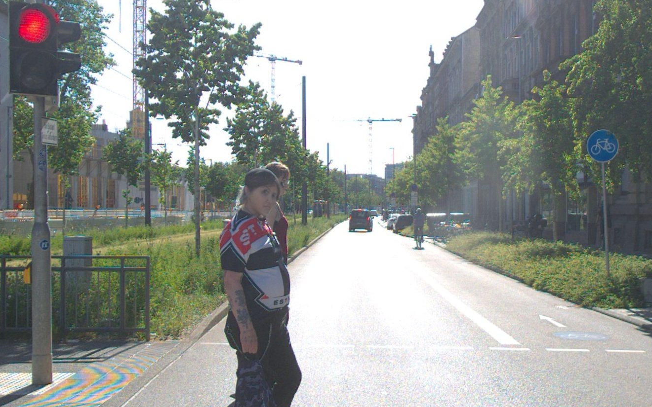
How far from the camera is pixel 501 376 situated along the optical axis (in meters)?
7.70

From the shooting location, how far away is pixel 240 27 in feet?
55.2

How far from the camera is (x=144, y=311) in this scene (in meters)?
10.1

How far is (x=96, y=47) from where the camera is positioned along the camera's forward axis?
6439cm

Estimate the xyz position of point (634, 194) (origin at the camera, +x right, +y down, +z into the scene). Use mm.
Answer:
(11739, -350, 29714)

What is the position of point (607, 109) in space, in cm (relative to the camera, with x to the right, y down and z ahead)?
(554, -177, 1541)

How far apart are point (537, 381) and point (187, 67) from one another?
1080cm

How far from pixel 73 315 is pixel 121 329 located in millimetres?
1022

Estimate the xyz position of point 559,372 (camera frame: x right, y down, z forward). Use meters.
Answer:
(2.32, 1.60, 7.79)

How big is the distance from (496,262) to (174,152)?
37264mm

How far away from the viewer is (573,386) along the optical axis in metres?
7.26

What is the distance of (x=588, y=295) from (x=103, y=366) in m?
9.60

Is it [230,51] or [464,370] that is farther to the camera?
[230,51]

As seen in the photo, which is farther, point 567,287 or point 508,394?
point 567,287

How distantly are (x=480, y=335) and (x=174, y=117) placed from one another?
31.2 feet

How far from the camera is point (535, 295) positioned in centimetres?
1610

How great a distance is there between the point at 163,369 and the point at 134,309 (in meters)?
3.00

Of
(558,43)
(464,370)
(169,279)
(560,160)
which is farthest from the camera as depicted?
(558,43)

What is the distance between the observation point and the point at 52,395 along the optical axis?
6.72m

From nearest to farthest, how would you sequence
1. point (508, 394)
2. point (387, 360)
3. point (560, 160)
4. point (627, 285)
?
point (508, 394)
point (387, 360)
point (627, 285)
point (560, 160)

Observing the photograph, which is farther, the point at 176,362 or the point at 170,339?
the point at 170,339

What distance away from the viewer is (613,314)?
13.0 m

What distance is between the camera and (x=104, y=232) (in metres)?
38.0
